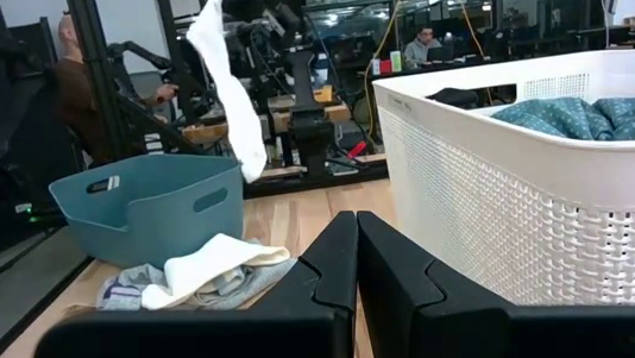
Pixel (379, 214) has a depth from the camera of 60.7 centimeters.
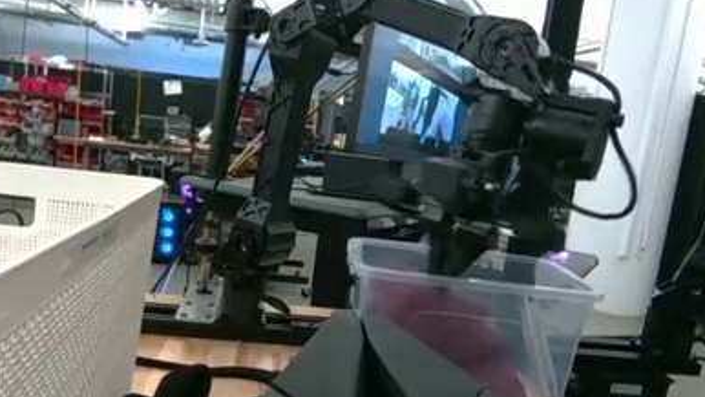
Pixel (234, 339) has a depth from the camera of 71.6 centimeters.
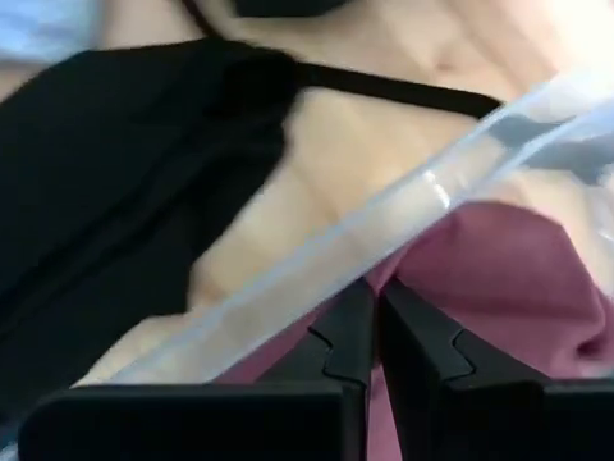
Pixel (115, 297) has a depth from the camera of 21.8 centimeters.
